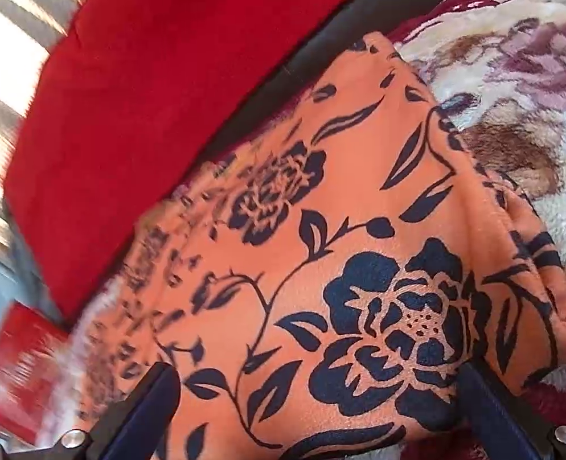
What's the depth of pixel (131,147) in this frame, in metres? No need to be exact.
approximately 0.62 m

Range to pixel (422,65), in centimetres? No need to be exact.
approximately 24 cm

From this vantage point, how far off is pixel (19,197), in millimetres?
approximately 787 mm

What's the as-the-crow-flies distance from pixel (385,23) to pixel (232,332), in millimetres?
approximately 444 mm

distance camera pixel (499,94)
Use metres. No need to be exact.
approximately 0.16 m

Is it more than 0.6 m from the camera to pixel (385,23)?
no

